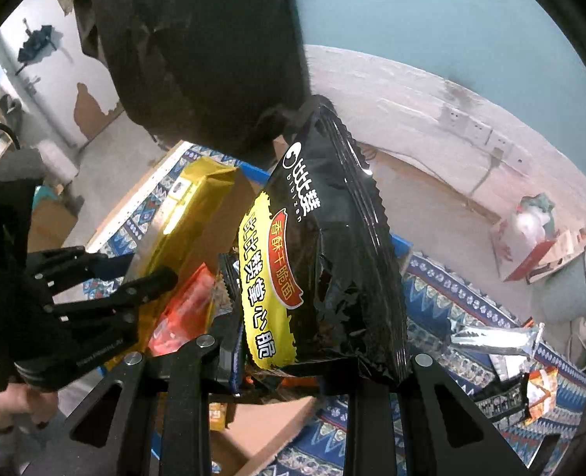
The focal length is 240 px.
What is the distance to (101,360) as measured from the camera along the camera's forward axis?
0.270 ft

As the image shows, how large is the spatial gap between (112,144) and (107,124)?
2.037 ft

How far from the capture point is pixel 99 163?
4.203 ft

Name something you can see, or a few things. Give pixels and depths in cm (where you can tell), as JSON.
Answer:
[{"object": "silver wrapper", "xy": [495, 339]}, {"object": "black snack bag", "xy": [327, 257], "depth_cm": 6.4}]

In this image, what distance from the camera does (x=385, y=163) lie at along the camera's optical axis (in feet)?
2.841

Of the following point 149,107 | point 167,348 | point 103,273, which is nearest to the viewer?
point 103,273

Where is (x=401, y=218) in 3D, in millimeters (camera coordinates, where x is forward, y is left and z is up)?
(754, -369, 66)

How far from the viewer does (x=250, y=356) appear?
0.261 feet

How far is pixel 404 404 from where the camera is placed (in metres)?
0.061

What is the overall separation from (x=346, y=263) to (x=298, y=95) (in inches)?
35.69

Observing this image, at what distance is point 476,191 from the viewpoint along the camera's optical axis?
2.192ft

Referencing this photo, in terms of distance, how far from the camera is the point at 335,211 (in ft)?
0.213

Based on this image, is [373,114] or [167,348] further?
[373,114]

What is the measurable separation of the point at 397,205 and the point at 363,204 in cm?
80.2

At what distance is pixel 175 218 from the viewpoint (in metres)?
0.167

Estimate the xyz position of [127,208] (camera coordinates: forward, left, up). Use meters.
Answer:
(0.429, 0.357, 0.064)

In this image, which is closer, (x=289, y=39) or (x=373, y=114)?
(x=289, y=39)

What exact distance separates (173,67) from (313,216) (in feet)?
1.914
